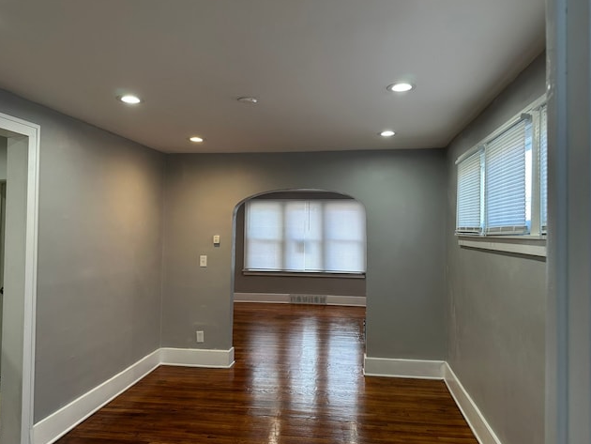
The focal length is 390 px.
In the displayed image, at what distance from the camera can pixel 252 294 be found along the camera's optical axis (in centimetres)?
849

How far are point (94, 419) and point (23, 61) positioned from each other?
8.72ft

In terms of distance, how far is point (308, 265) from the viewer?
8354 millimetres

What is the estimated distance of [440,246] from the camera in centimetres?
406

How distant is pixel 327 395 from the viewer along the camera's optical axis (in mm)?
3606

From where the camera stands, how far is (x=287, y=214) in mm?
8407

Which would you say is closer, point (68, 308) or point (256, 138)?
point (68, 308)

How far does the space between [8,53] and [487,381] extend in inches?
135

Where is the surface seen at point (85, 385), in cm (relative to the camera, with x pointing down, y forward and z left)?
(132, 317, 170)

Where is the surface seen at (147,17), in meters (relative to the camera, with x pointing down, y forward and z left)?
(-0.83, 1.58, 0.60)

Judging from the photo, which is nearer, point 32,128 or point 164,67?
point 164,67

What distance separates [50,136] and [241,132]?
145 centimetres

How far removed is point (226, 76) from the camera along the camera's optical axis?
7.15 ft

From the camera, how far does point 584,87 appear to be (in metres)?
0.44

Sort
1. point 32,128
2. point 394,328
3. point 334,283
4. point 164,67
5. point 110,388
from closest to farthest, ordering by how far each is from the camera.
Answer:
point 164,67
point 32,128
point 110,388
point 394,328
point 334,283

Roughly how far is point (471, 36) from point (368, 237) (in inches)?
104

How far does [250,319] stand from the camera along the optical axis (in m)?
6.80

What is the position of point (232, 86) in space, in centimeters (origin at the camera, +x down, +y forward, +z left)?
(-81, 233, 38)

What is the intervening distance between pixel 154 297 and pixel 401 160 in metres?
3.05

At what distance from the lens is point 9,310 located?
259cm

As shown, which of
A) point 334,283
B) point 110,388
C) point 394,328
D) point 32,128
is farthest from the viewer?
point 334,283

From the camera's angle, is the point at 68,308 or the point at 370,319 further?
the point at 370,319

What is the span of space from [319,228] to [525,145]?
251 inches
